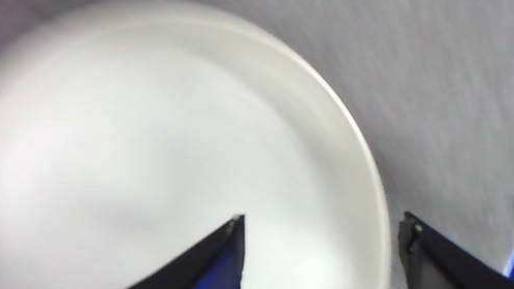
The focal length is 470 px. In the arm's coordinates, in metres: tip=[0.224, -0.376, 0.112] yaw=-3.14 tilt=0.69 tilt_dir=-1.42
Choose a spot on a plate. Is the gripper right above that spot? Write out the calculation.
Plate: at (149, 121)
Going straight down, the gripper lands at: (345, 251)
Gap right in the image ≈ -0.095 m
Gap up in the image ≈ 0.063 m
Image right, in the arm's axes = (cos(yaw), sin(yaw)) = (cos(-3.14), sin(-3.14)) = (-1.000, -0.002)
Image up, in the arm's axes = (-sin(yaw), cos(yaw)) = (0.002, -1.000)
Move = gap right * image right + gap up * image up = -0.095 * (-1.000, -0.002) + 0.063 * (0.002, -1.000) = (0.095, -0.063) m
New position = tip + move = (0.224, -0.376) + (0.095, -0.063) = (0.319, -0.439) m
Length of the move = sqrt(0.095^2 + (-0.063)^2) = 0.114 m
Lined up (within 0.02 m)? 0.114 >= 0.02, so no
